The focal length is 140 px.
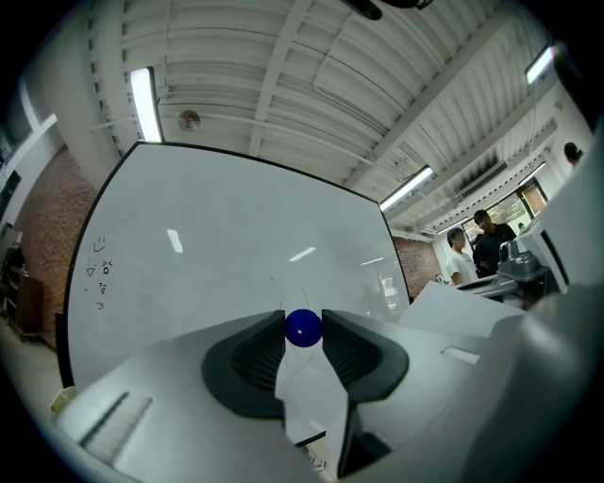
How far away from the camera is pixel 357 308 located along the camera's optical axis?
12.60 inches

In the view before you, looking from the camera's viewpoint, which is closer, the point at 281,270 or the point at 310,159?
the point at 281,270

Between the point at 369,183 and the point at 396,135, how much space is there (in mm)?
1035

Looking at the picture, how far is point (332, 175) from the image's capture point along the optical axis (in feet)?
6.84

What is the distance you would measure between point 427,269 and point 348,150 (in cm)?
413.6

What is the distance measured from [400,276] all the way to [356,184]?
1.84 m

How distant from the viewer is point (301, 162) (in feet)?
5.94

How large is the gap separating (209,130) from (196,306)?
1869 mm

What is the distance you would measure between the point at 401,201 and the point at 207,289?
3454mm

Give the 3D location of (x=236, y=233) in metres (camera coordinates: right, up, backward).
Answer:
(-0.121, 0.013, -0.251)

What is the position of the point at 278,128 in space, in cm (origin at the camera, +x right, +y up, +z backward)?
(-24.5, 120.9, -129.9)

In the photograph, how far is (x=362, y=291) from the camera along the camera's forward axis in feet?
1.15

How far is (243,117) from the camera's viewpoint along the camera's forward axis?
1.13 metres

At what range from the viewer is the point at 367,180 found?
84.92 inches

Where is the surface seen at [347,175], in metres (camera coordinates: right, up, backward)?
(0.731, 1.023, -2.084)

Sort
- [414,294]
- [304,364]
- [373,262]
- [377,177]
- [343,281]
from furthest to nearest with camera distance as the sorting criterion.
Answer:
[414,294] > [377,177] > [373,262] > [343,281] > [304,364]

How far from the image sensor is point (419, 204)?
2569 mm

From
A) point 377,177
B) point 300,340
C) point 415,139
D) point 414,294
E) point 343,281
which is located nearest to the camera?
point 300,340

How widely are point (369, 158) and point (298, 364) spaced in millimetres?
2118

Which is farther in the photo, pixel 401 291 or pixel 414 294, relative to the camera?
pixel 414 294

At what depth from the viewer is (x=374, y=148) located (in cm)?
153.3

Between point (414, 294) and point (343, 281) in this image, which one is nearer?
point (343, 281)

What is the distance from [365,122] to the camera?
1250 mm
